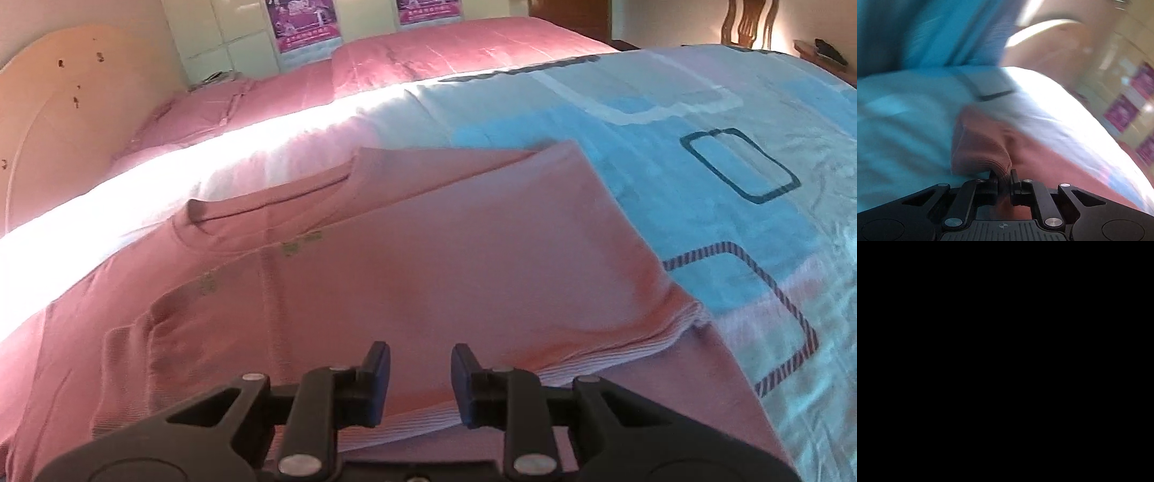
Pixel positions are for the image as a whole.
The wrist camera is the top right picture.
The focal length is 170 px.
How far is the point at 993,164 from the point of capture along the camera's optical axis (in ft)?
0.406

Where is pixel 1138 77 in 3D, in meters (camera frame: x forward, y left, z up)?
(1.776, -1.799, 0.621)

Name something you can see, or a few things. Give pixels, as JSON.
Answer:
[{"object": "blue curtain", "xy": [901, 20]}, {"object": "pink shirt", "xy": [981, 148]}, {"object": "bedspread", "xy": [878, 134]}]

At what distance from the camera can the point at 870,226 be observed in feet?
0.142

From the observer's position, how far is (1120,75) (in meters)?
1.925

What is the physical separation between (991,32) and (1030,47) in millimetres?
386

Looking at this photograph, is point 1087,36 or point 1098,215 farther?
point 1087,36

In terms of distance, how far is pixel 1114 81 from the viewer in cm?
199.5

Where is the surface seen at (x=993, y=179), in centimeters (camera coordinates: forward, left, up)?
(11.0, 0.8, -3.9)

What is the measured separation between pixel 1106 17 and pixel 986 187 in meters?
1.786

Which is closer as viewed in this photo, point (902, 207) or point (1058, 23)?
point (902, 207)

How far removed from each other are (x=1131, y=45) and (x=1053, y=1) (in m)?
1.899

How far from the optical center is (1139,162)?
1.957 m

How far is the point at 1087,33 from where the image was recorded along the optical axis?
96.4cm

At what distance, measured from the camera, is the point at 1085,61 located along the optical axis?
149.8cm

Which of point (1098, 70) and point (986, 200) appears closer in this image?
point (986, 200)

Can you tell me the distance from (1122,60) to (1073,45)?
59.66 inches

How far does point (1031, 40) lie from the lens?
61.4cm
